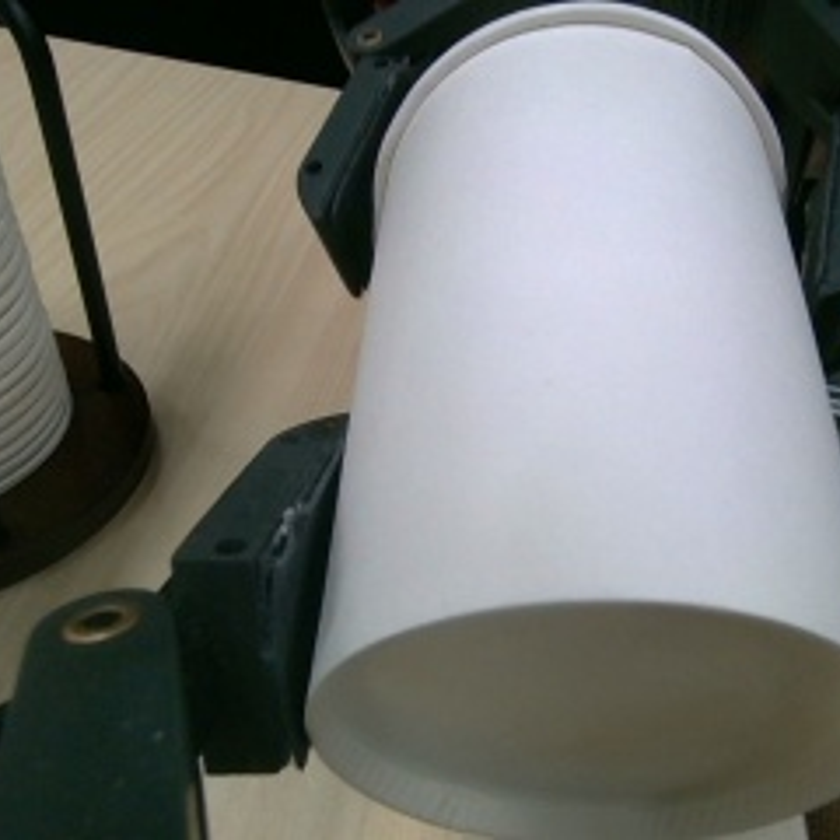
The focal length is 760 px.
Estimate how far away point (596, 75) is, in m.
0.090
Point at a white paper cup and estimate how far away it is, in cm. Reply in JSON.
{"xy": [603, 670], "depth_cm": 6.1}
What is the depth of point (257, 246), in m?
0.338
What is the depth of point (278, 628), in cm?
6.6
